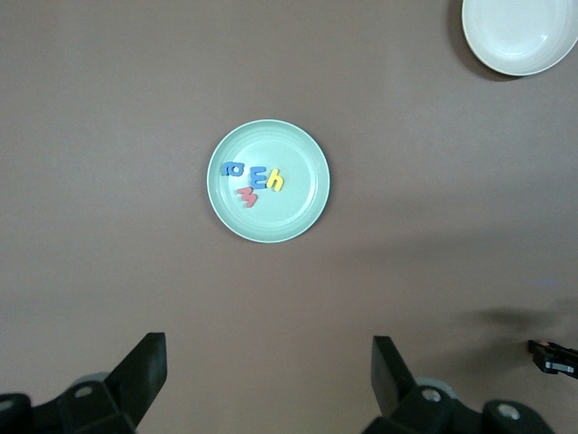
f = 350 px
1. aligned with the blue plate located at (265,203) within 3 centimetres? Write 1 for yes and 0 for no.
0
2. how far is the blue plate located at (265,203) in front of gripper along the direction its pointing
Roughly 43.4 centimetres ahead of the tips.
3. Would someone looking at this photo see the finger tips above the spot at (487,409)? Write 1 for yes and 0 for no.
1.
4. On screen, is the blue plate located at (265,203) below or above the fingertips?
In the frame, the blue plate located at (265,203) is above the fingertips.
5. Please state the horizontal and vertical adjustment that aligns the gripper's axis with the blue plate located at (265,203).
The gripper should go 3.4 centimetres left and 5.3 centimetres up.
